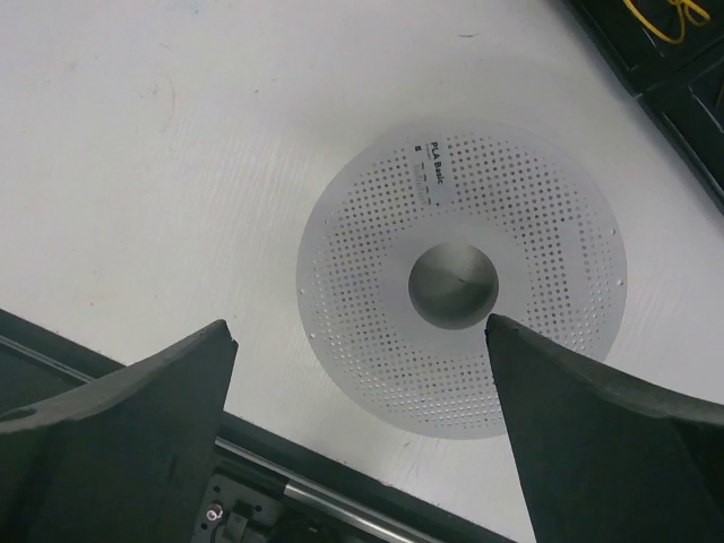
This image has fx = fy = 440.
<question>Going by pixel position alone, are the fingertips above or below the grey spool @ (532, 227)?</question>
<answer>below</answer>
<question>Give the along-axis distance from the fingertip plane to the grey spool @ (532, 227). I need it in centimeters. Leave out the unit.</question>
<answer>10.3</answer>
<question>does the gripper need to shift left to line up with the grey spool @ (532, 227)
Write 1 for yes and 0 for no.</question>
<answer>0</answer>
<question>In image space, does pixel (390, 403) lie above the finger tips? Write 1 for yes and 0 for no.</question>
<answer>0</answer>
